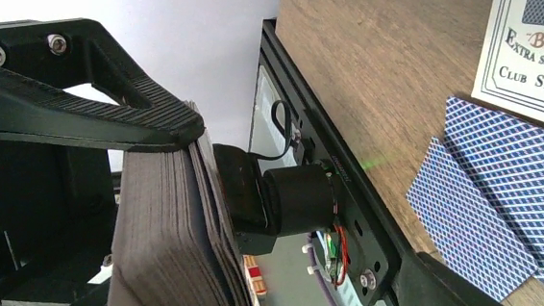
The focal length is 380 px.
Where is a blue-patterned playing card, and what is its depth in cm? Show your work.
Location: (478, 246)
Edge pixels: (418, 172), (513, 290)
Size in pixels = √((513 - 418)² + (290 - 172)²) = 151 px
Physical size ≈ 8.3 cm
Depth = focal length · physical size / size in pixels = 380 · 8.3 / 151 = 20.9 cm
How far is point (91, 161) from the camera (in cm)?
16.6
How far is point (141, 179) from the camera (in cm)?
8.5
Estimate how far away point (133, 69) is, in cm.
12.7
